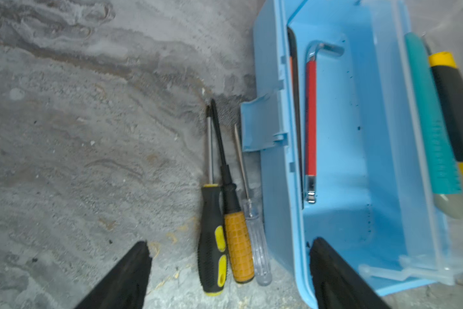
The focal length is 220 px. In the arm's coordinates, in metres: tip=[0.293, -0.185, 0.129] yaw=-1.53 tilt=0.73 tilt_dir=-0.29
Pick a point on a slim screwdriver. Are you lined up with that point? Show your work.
Slim screwdriver: pixel (236, 232)
Spot straight below the gripper: (192, 213)
Offset right in the image ≈ 0.038 m
Offset up in the image ≈ -0.015 m
Image right, in the arm's axes = (cos(yaw), sin(yaw)) = (cos(-1.53), sin(-1.53)) = (0.041, -0.999)
Image up, in the arm's axes = (-sin(yaw), cos(yaw)) = (0.999, 0.041)
Move = offset right · image right + offset up · image up = 0.038 · (0.041, -0.999) + (-0.015) · (0.999, 0.041) = (-0.013, -0.039) m
Goal = tip + move = (0.293, -0.185) + (-0.013, -0.039) = (0.280, -0.224) m
Distance to move = √((-0.013)² + (-0.039)²) = 0.041 m
Lined up (within 0.02 m)? 0.041 ≥ 0.02, so no
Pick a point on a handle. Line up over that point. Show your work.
Handle: pixel (211, 247)
Spot straight below the gripper: (192, 213)
Offset right in the image ≈ 0.014 m
Offset up in the image ≈ -0.024 m
Image right, in the arm's axes = (cos(yaw), sin(yaw)) = (cos(-1.53), sin(-1.53)) = (0.041, -0.999)
Image up, in the arm's axes = (-sin(yaw), cos(yaw)) = (0.999, 0.041)
Move = offset right · image right + offset up · image up = 0.014 · (0.041, -0.999) + (-0.024) · (0.999, 0.041) = (-0.023, -0.015) m
Goal = tip + move = (0.293, -0.185) + (-0.023, -0.015) = (0.270, -0.200) m
Distance to move = √((-0.023)² + (-0.015)²) = 0.027 m
Lined up before moving (within 0.02 m)? 0.027 ≥ 0.02, so no
